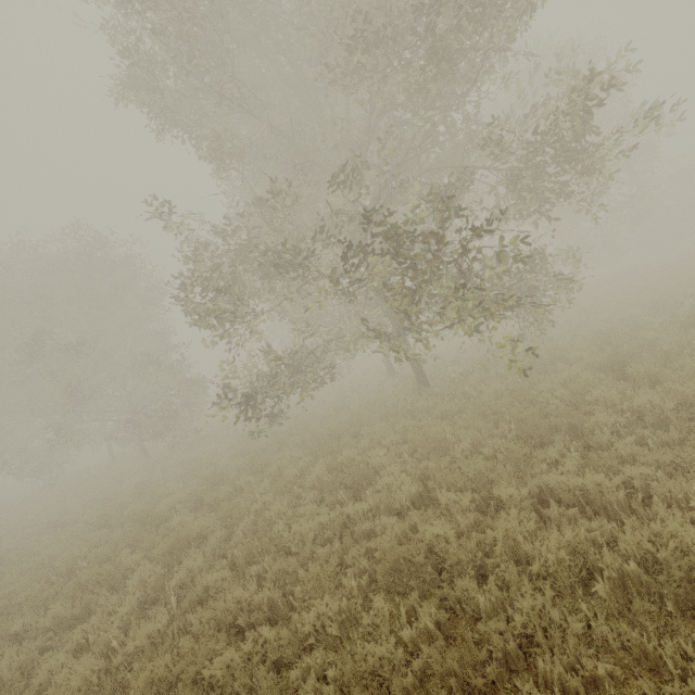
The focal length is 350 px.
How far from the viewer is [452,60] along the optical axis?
308 inches

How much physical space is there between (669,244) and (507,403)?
3430 cm

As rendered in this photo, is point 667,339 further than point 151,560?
Yes

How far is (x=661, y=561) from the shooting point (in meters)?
3.30

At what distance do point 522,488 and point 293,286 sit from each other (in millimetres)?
7152

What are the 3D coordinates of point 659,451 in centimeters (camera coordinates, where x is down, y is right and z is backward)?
(151, 455, -507)

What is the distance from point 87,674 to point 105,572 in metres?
3.29

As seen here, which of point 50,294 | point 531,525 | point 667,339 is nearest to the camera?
point 531,525

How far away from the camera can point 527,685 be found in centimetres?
268

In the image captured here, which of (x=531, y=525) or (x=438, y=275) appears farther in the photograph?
(x=438, y=275)

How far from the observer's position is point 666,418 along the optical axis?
5.80 m

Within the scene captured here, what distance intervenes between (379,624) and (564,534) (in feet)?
7.66

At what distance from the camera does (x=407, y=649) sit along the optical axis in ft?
12.0

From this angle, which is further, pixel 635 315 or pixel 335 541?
pixel 635 315

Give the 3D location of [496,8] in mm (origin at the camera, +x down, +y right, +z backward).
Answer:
(-8156, 3589, -8352)

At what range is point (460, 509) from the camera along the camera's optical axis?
515cm

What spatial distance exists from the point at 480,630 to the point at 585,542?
1417mm

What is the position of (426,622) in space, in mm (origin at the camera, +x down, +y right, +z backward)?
(2862, 819, -3613)

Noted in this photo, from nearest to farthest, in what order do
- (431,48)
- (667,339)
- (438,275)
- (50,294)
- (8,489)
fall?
(438,275) → (431,48) → (667,339) → (50,294) → (8,489)

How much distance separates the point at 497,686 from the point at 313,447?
313 inches

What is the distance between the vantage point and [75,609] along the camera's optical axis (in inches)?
238

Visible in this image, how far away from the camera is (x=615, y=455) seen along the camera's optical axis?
492 centimetres

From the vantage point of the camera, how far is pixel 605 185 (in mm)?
9859
